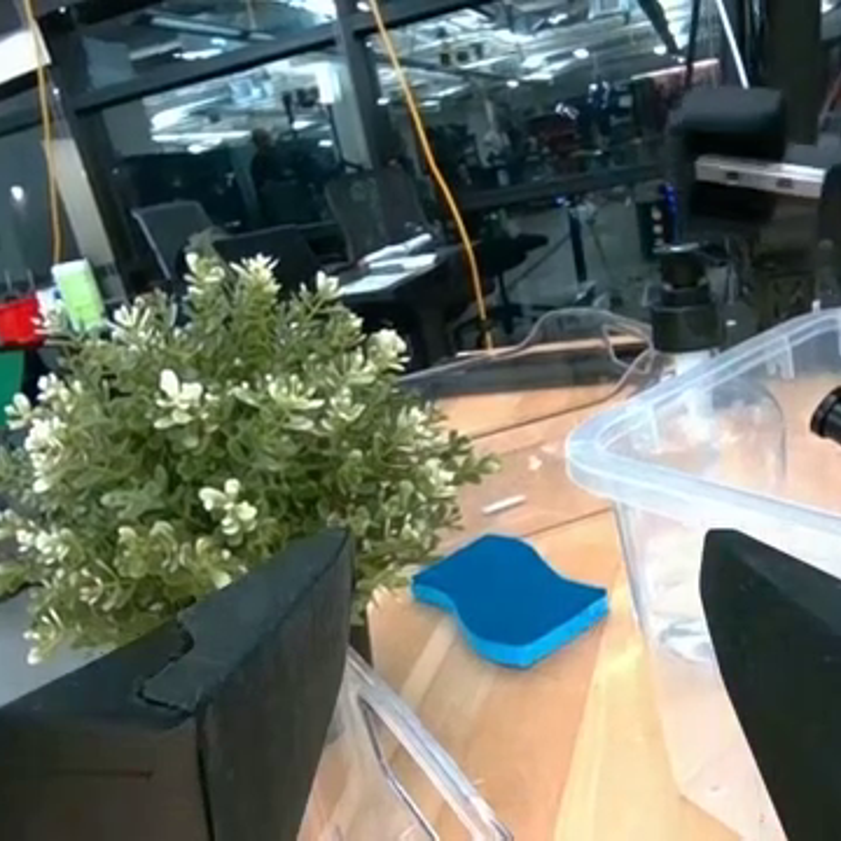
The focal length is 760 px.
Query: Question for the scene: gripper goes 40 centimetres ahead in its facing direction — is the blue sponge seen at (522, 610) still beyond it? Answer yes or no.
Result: No
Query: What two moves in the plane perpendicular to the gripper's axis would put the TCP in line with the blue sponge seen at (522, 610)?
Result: Right by 2.0 centimetres / down by 17.6 centimetres
